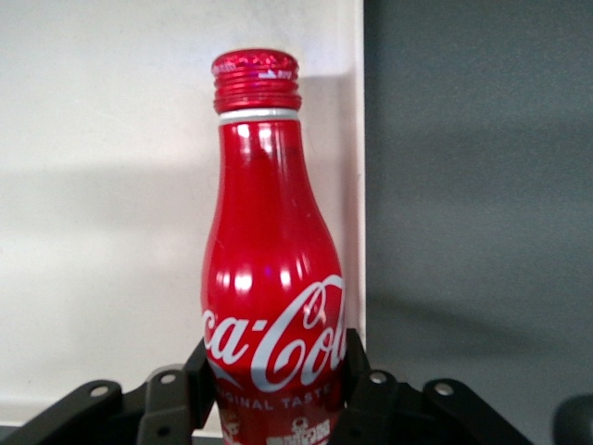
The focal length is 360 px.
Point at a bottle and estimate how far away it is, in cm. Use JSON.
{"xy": [268, 278], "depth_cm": 11.1}
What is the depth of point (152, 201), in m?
0.179
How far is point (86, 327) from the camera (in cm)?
20.0
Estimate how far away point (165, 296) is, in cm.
18.9
